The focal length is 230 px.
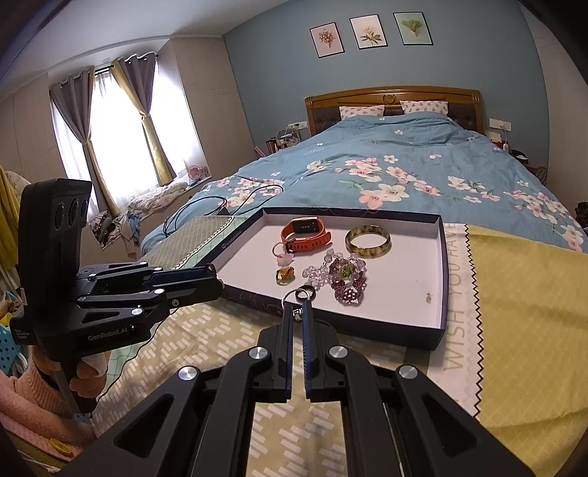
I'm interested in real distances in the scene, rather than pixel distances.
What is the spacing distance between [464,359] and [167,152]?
2.881m

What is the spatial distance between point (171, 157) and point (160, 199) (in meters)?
0.691

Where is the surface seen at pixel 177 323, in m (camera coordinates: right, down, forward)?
(-0.150, 0.088, 0.249)

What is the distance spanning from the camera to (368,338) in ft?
0.596

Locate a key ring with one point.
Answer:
[294,295]

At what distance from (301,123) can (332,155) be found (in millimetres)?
1776

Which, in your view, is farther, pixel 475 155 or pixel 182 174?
pixel 182 174

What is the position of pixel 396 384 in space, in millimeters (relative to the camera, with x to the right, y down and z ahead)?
(34, 45, 62)

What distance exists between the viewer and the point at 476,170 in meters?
0.674

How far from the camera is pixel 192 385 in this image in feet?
0.192

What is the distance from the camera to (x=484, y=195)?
502 mm

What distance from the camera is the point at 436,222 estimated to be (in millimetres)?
264

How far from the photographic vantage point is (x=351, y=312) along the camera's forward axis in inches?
8.38

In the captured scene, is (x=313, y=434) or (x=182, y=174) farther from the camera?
(x=182, y=174)

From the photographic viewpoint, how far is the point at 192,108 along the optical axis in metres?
1.931

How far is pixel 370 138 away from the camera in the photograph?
115.8 centimetres

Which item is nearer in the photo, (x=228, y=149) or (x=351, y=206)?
(x=351, y=206)

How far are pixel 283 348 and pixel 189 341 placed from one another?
0.624 feet
